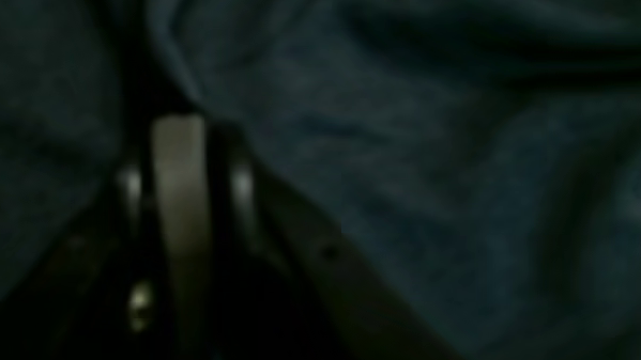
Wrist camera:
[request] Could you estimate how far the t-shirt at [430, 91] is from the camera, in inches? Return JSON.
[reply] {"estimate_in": 5.8}
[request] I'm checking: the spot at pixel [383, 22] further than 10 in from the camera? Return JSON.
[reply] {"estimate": false}
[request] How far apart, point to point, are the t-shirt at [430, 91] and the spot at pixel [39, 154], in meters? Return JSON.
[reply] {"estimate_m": 0.090}
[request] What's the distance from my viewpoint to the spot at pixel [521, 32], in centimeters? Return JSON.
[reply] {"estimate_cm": 15.0}
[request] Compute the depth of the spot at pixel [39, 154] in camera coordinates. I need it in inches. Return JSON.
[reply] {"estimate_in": 4.4}
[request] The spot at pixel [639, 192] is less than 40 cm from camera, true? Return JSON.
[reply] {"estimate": true}
